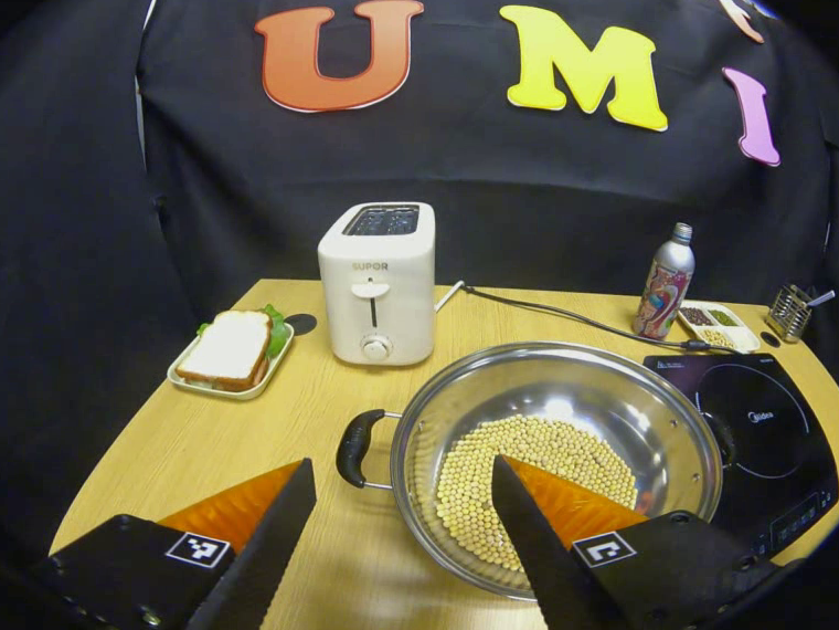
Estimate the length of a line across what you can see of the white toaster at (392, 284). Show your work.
Actual size ≈ 11.0 cm
Edge pixels: (322, 284), (433, 284)
Size in pixels = 433 - 322 = 111 px
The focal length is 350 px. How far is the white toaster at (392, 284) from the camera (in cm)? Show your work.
Distance from the camera = focal length * actual size / size in pixels = 350 * 11.0 / 111 = 34.7 cm
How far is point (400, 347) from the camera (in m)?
0.378
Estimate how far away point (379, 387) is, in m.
0.370
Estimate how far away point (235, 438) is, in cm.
29.6
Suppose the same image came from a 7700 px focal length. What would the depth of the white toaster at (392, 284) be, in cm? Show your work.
Distance from the camera = focal length * actual size / size in pixels = 7700 * 11.0 / 111 = 763.1 cm
